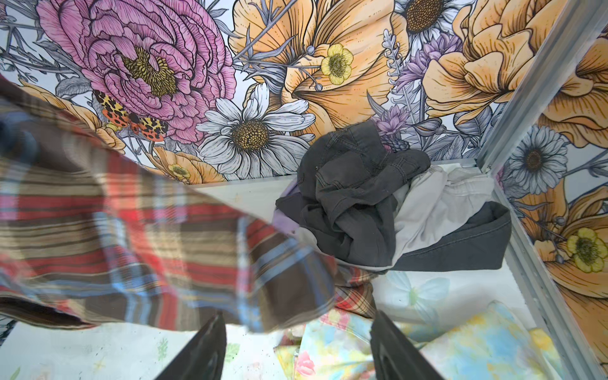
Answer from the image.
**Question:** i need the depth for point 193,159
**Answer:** approximately 62.0 cm

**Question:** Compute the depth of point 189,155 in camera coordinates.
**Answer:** approximately 61.2 cm

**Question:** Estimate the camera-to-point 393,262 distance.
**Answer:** approximately 35.1 cm

